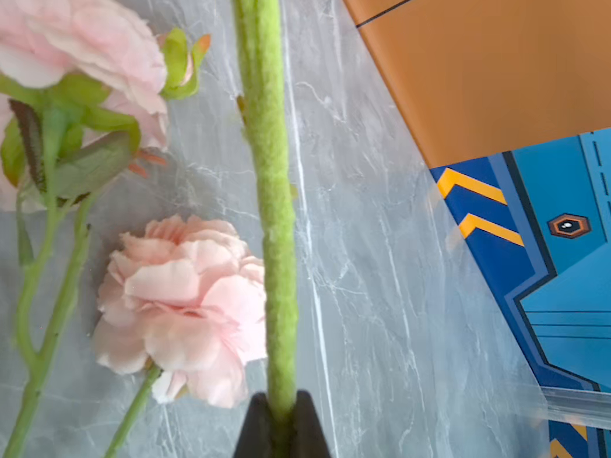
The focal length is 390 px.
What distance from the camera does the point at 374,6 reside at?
39.0cm

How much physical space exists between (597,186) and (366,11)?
0.325 meters

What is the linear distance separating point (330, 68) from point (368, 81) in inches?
2.66

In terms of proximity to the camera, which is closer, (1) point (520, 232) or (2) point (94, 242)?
(2) point (94, 242)

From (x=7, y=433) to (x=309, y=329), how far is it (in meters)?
0.164

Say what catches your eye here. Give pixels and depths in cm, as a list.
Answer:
- fuzzy green stem (268,151): 7.2 cm

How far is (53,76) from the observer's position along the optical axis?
0.341 feet

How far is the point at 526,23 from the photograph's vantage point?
361 mm

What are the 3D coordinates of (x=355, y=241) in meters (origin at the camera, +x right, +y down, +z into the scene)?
(0.038, 0.008, 0.318)

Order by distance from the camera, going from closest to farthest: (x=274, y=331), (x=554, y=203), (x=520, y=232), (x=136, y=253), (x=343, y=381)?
(x=274, y=331) < (x=136, y=253) < (x=343, y=381) < (x=554, y=203) < (x=520, y=232)

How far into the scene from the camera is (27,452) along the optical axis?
0.440 ft

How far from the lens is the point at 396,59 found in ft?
1.399

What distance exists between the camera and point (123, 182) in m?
0.169

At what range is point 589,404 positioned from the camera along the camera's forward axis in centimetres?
79.5

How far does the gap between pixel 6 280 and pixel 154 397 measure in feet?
0.231

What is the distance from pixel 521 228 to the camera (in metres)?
0.553

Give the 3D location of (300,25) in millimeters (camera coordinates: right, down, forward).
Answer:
(-5, -148, 292)

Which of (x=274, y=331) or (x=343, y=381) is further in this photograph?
(x=343, y=381)
